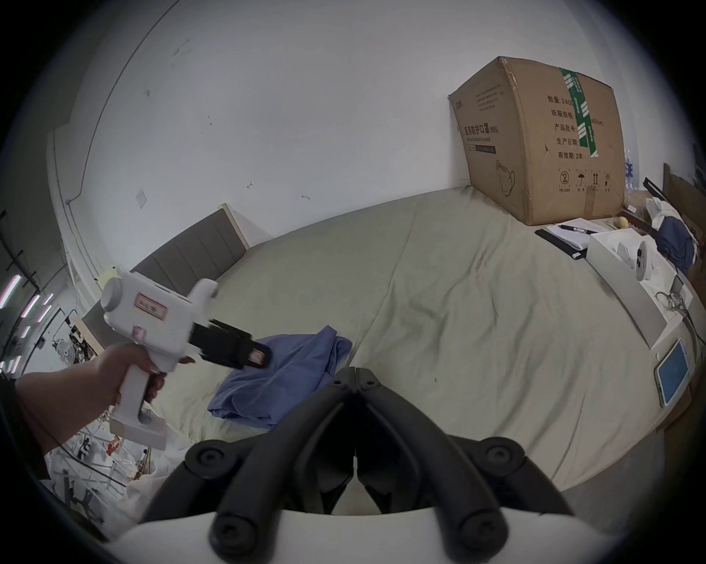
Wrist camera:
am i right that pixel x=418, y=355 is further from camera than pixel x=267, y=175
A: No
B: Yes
A

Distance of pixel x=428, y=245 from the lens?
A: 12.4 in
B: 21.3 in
B

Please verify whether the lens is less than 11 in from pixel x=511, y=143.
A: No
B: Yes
A

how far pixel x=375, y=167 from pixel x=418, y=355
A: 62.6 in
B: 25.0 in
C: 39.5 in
C

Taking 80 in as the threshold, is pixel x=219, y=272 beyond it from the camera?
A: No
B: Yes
A

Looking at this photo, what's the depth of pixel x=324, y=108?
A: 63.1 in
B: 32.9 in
B

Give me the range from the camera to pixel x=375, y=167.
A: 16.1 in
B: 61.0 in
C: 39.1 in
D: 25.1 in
C

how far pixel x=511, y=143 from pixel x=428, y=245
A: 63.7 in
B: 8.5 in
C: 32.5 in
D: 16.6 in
D

